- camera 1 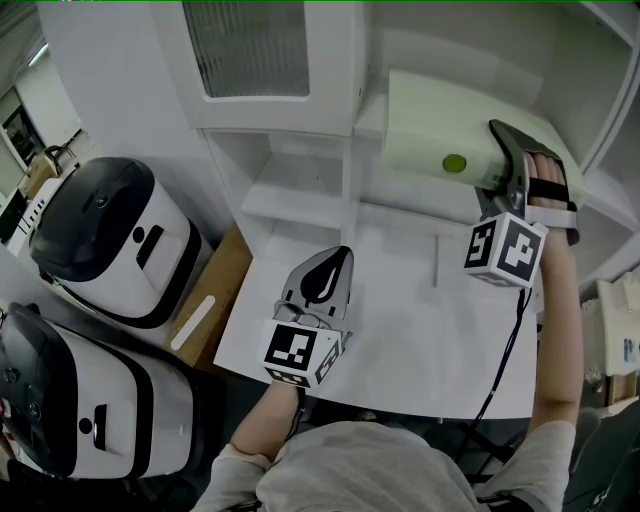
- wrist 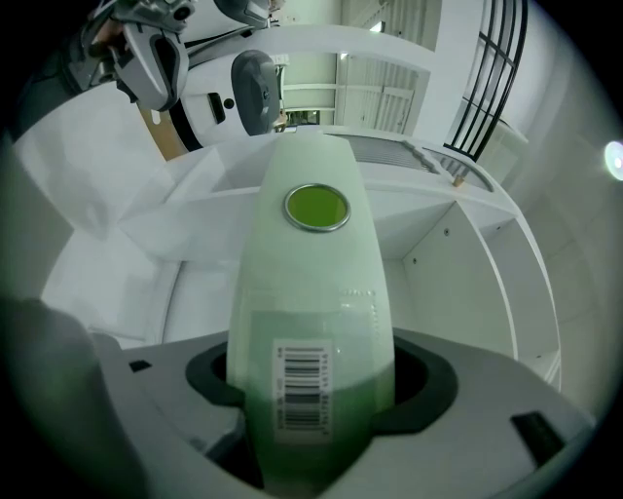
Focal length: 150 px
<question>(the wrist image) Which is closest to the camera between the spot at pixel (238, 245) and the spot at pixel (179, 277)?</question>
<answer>the spot at pixel (238, 245)</answer>
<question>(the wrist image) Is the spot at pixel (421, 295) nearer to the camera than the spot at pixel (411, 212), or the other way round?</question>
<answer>the spot at pixel (411, 212)</answer>
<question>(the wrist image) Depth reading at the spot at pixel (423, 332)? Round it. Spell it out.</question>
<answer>twenty-seven centimetres</answer>
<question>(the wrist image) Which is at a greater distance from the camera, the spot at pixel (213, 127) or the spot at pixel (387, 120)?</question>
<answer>the spot at pixel (387, 120)</answer>
